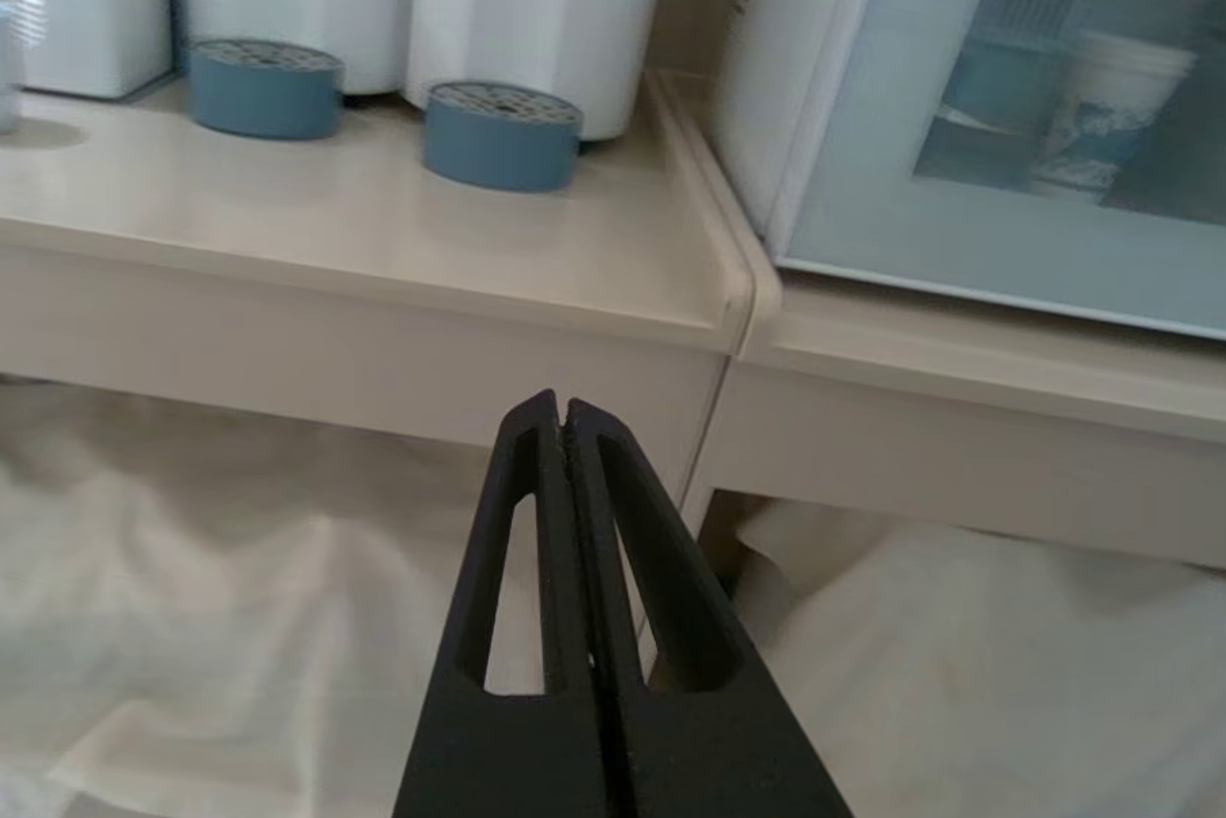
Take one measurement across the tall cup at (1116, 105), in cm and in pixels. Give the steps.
Physical span ~ 9.6 cm
Edges: (1082, 201), (1140, 41)
Apparent span = sqrt((1140 - 1082)**2 + (201 - 41)**2) = 170 px
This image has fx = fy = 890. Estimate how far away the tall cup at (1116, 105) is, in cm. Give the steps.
Depth = focal length * physical span / apparent span = 890 * 9.6 / 170 = 50.3 cm
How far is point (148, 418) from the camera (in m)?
0.801
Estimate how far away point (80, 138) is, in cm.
62.5
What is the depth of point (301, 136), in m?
0.690
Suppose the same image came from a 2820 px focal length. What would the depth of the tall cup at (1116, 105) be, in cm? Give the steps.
Depth = focal length * physical span / apparent span = 2820 * 9.6 / 170 = 159.2 cm
